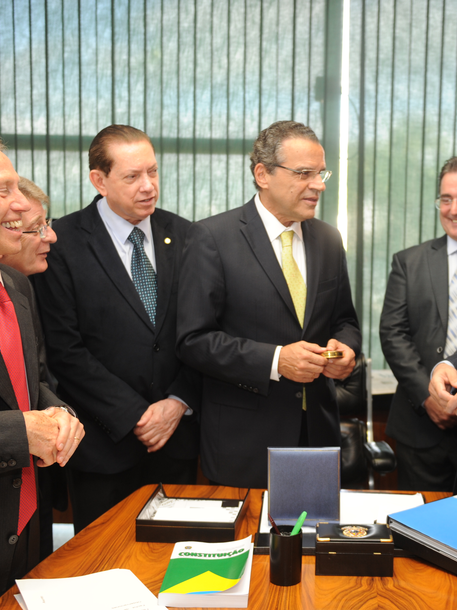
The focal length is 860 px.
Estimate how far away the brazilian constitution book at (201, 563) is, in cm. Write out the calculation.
Opposite edges: (165, 573), (250, 573)
True size ≈ 16.5 cm
Size in pixels = 250 - 165 = 85 px
Depth = focal length · true size / size in pixels = 860 · 16.5 / 85 = 166.9 cm
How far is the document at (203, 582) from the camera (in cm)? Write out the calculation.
Opposite edges: (166, 571), (250, 571)
True size ≈ 16.4 cm
Size in pixels = 250 - 166 = 84 px
Depth = focal length · true size / size in pixels = 860 · 16.4 / 84 = 167.9 cm
